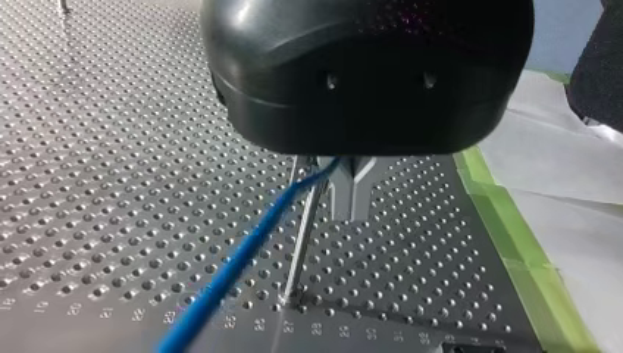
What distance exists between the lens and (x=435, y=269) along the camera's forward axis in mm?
382

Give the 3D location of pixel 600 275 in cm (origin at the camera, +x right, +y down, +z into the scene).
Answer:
(26.7, 8.0, 42.1)

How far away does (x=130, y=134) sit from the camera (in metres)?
0.451

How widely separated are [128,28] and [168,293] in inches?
19.17

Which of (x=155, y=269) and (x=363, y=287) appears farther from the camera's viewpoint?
(x=363, y=287)

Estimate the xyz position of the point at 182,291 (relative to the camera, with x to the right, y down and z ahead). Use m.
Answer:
(-0.095, 0.072, 0.317)

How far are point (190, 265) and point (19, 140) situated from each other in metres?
0.221

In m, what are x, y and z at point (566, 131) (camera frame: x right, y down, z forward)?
(0.398, -0.094, 0.715)

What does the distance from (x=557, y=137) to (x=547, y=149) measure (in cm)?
6.7

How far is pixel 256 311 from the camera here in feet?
1.036

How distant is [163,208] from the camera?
0.378m

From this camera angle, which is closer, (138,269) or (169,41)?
(138,269)

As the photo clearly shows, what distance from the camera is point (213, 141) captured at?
46.8 centimetres

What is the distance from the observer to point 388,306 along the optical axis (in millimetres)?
343

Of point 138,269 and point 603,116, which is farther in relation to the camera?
point 603,116

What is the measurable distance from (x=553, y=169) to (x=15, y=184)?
59.4 centimetres

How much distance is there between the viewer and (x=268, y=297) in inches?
12.85

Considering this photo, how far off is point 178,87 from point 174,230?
9.77 inches

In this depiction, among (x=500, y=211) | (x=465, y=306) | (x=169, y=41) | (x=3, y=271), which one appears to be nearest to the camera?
(x=3, y=271)

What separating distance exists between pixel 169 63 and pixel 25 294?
38.0 cm

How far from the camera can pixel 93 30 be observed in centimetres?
62.5

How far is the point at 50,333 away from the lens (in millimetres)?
274

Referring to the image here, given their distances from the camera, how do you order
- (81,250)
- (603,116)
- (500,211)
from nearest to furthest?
(81,250), (500,211), (603,116)
